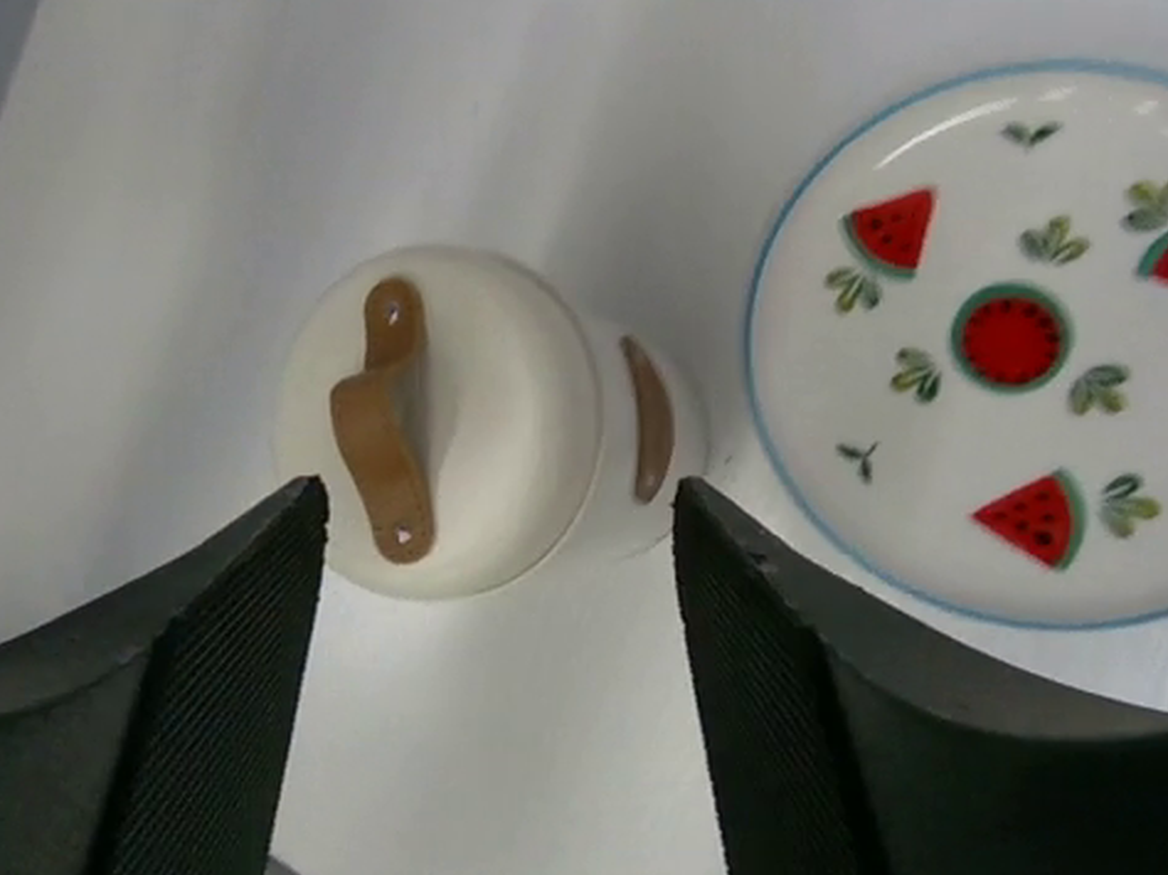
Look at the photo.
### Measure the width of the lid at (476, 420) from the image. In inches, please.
3.9in

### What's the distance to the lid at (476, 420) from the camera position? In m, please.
0.269m

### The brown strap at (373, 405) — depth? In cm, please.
26.1cm

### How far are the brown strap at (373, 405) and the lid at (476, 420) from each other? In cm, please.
2.9cm

